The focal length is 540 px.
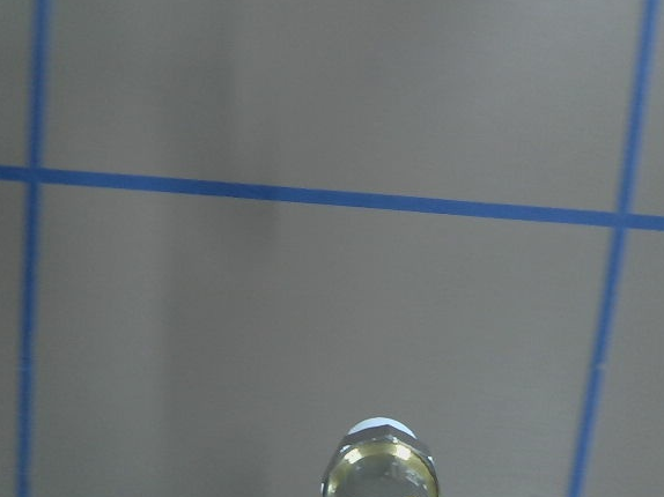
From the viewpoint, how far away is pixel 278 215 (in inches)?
14.31

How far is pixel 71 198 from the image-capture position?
368mm

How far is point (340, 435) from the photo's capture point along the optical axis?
379 millimetres

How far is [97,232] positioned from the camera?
0.370m

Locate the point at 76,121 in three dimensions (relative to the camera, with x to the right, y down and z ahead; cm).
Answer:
(-16.9, -8.4, 36.2)

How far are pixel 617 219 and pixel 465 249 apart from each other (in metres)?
0.102

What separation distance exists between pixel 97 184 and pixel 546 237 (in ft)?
0.997

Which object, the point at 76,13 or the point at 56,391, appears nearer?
the point at 76,13

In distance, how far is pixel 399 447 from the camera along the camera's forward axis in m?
0.197

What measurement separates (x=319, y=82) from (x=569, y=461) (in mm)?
315

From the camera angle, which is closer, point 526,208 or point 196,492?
point 526,208

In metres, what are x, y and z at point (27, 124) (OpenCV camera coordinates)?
(-0.203, -0.083, 0.364)

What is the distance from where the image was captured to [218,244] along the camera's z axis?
367 millimetres

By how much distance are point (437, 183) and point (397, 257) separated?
0.056 metres

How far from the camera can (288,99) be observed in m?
0.355

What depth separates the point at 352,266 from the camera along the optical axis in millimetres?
365

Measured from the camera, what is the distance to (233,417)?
38.1 centimetres

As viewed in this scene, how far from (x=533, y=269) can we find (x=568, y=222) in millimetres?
39

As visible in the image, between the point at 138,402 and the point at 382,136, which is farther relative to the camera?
the point at 138,402

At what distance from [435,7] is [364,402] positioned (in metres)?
0.268

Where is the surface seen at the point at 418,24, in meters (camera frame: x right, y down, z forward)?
(0.055, -0.144, 0.346)
